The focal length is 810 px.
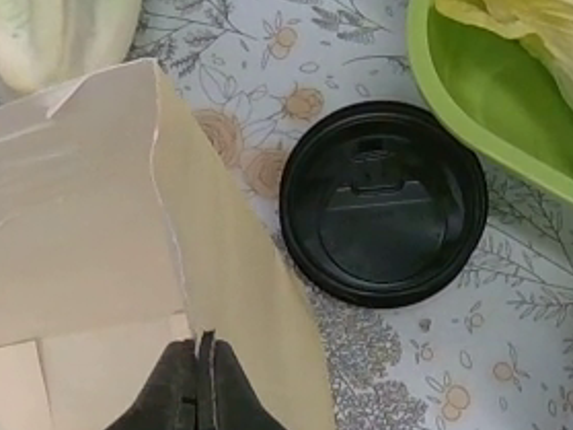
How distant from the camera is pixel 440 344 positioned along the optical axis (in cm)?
39.3

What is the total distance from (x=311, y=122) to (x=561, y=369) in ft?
0.559

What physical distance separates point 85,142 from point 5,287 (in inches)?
4.68

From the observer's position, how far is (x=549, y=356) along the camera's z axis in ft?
1.270

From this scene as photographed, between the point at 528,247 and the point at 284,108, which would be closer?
the point at 528,247

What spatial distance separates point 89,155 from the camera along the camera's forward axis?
17.8 cm

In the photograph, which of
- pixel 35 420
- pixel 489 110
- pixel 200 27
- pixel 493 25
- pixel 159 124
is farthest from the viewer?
pixel 200 27

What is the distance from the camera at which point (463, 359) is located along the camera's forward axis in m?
0.391

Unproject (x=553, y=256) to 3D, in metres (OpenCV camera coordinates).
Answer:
(0.126, 0.020, 0.397)

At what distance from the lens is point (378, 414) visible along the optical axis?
38.9 cm

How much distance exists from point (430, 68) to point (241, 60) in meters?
0.129

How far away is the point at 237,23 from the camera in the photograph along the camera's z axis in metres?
0.440

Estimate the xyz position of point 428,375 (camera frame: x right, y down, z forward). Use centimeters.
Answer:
(6.7, 7.7, 39.1)

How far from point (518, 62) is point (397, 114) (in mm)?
74

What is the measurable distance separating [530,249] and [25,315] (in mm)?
237

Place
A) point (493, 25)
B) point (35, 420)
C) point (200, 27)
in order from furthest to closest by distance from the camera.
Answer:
point (200, 27)
point (35, 420)
point (493, 25)

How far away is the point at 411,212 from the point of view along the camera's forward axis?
0.380 meters

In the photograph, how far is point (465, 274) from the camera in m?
0.399

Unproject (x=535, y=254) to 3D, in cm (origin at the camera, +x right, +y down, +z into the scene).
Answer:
(11.8, 1.9, 39.8)

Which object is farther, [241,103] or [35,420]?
[241,103]

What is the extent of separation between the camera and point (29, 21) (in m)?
0.373

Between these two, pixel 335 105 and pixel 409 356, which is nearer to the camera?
pixel 409 356

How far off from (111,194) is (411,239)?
20.0 cm
